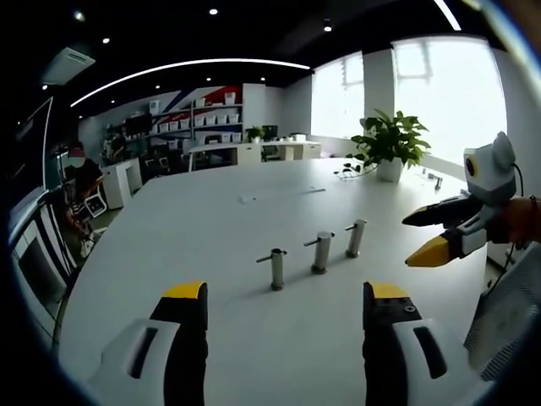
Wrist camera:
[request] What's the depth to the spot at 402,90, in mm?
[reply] About 1728 mm from the camera.
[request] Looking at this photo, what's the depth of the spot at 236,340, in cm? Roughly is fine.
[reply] Somewhere near 15 cm.
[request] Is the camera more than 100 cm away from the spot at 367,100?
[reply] Yes.
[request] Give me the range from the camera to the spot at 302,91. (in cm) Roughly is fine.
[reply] It's roughly 426 cm from the lens.
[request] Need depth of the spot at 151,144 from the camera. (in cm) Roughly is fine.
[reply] Close to 406 cm.
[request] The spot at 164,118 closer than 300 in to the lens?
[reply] Yes.
